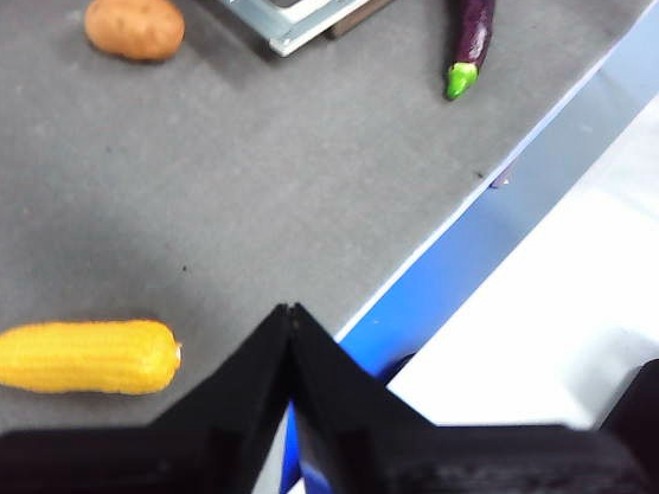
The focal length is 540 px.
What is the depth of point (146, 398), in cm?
38.0
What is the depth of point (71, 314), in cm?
40.7
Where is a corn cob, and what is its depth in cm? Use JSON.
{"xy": [82, 355], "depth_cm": 35.0}
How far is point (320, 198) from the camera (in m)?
0.46
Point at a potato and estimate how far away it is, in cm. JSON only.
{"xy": [135, 24], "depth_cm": 48.0}
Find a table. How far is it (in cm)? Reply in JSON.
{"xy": [198, 154], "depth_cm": 47.6}
